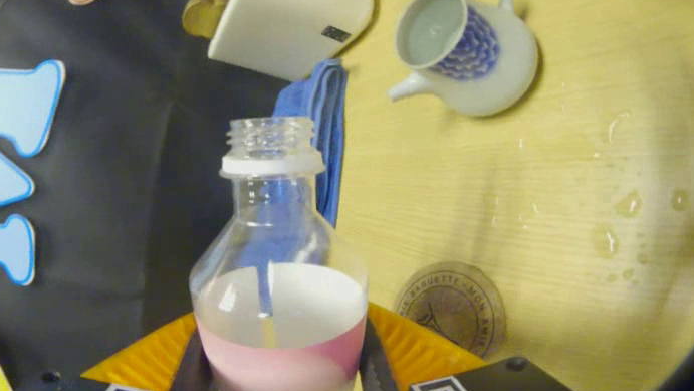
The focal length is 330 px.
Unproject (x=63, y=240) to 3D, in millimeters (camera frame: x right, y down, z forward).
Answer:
(-397, 88, 324)

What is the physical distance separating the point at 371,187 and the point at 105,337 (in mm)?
485

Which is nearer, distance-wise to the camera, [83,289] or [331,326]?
[331,326]

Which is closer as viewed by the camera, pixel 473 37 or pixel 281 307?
pixel 281 307

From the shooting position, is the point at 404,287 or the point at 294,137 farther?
the point at 404,287

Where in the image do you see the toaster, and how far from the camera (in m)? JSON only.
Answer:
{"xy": [288, 7], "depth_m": 0.282}

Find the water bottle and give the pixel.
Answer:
(278, 283)

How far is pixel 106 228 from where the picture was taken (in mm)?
362

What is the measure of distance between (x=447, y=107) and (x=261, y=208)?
7.81 inches

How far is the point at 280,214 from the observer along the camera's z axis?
0.323ft

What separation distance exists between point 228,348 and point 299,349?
2.4cm

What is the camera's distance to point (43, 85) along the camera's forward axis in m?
0.282

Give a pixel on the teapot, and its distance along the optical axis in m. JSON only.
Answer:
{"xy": [464, 47], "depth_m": 0.144}

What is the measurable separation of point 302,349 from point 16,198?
48.9 cm

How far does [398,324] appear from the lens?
0.125 m

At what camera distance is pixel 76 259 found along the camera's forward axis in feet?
1.104

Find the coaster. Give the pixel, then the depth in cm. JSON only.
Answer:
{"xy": [454, 304], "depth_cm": 20.0}

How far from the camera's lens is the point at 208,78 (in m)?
0.430

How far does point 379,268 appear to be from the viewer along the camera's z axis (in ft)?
0.884

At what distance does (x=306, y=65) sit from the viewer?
0.405 m

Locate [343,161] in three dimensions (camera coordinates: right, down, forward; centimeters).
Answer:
(-0.3, -4.2, 35.3)
